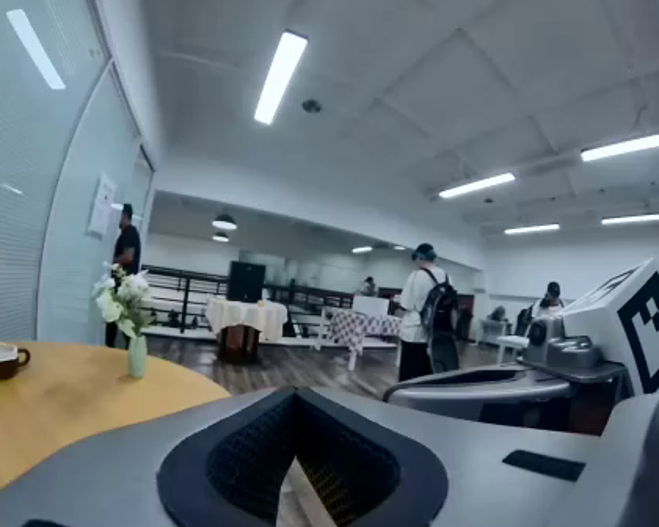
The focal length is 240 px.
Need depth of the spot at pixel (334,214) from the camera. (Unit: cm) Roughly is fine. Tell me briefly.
The depth of the spot at pixel (334,214) is 417 cm.
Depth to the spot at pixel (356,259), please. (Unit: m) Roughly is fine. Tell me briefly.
The spot at pixel (356,259) sits 5.63 m from the camera.
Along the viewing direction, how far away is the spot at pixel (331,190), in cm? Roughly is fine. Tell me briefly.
From where the picture was taken, the spot at pixel (331,190) is about 417 cm away.
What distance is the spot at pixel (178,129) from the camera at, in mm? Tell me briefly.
The distance between the lens and the spot at pixel (178,129) is 2926 mm.
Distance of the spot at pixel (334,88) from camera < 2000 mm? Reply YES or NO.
NO
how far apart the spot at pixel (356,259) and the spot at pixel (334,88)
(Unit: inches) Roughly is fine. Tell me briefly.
Straight-line distance, the spot at pixel (356,259) to the spot at pixel (334,88): 143 in.
